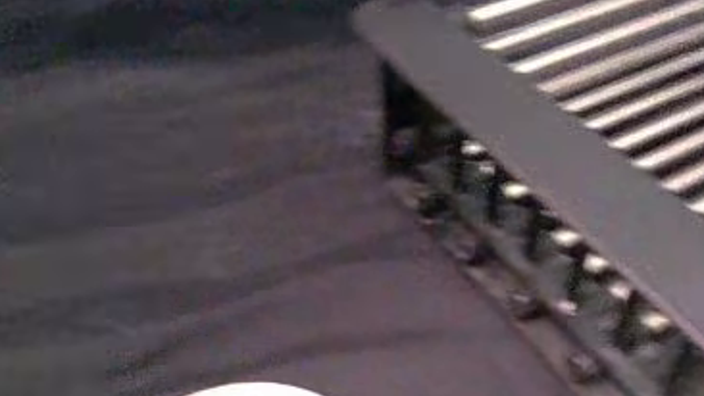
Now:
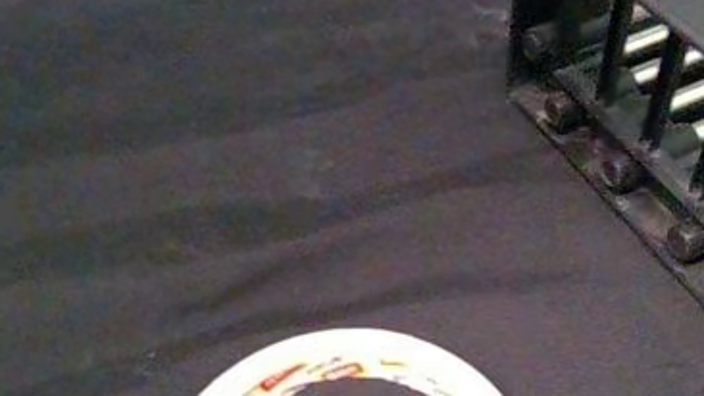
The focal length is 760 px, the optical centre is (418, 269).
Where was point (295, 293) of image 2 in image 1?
[202, 356]
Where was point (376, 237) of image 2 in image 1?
[271, 307]
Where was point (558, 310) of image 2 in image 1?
[421, 362]
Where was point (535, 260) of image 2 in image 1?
[403, 322]
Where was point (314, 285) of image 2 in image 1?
[218, 349]
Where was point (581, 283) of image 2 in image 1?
[440, 339]
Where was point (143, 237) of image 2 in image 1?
[69, 313]
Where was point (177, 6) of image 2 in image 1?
[100, 111]
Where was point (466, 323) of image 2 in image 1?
[345, 375]
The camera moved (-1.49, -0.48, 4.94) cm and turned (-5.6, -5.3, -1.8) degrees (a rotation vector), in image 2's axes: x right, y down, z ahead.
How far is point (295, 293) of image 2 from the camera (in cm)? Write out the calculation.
Match in image 1: (202, 356)
Lens distortion: small
Without the rotation = (202, 356) rotated by (5.6, 5.3, 1.8) degrees = (276, 275)
Parallax in x = 276 − 295 = -19 px
Pixels from centre = 276 − 418 = -142 px
Depth = (focal length × move right − pixels from centre × move ahead) / parallax = (760 × (-1.49) − (-142) × 4.94) / (-19) = (-1132.4 − (-701.48)) / (-19) = -430.92 / (-19) = 22.7 cm
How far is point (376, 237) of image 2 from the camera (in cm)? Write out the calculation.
Match in image 1: (271, 307)
Lens distortion: small
Without the rotation = (271, 307) rotated by (5.6, 5.3, 1.8) degrees = (343, 229)
Parallax in x = 343 − 376 = -33 px
Pixels from centre = 343 − 418 = -75 px
Depth = (focal length × move right − pixels from centre × move ahead) / parallax = (760 × (-1.49) − (-75) × 4.94) / (-33) = (-1132.4 − (-370.5)) / (-33) = -761.9 / (-33) = 23.1 cm
